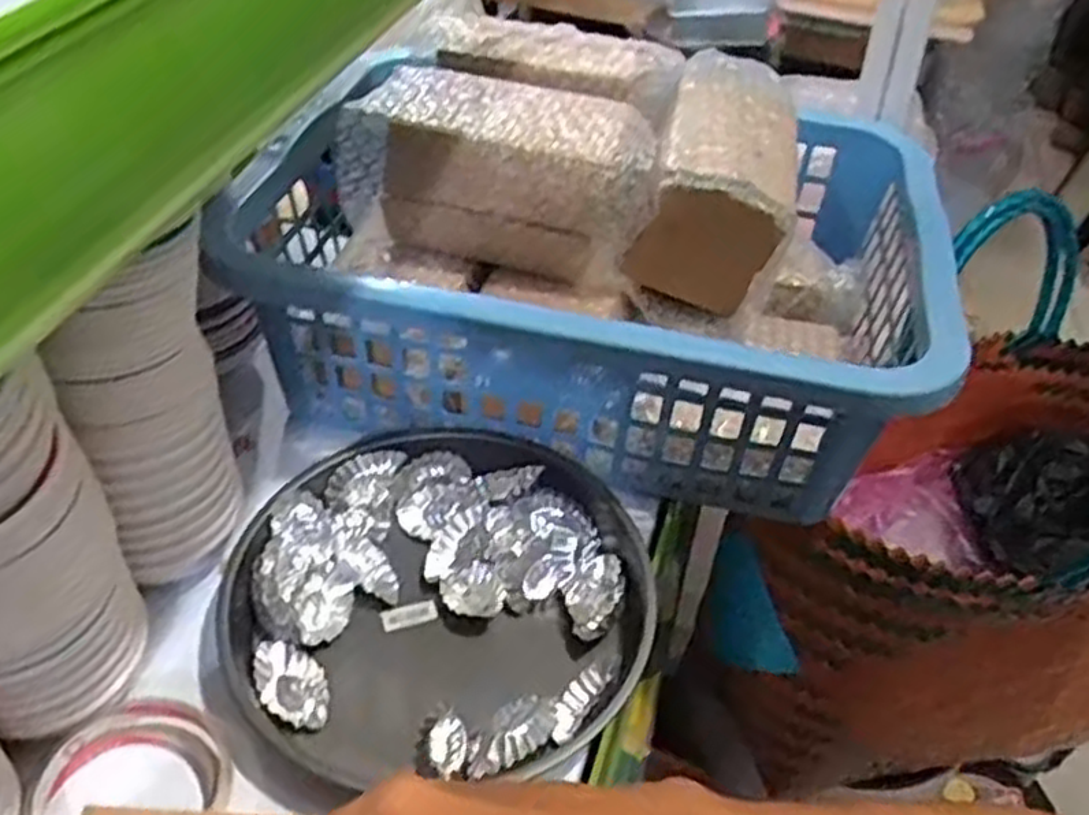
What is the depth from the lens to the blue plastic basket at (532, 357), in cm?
59.7
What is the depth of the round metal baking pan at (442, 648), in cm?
48.7
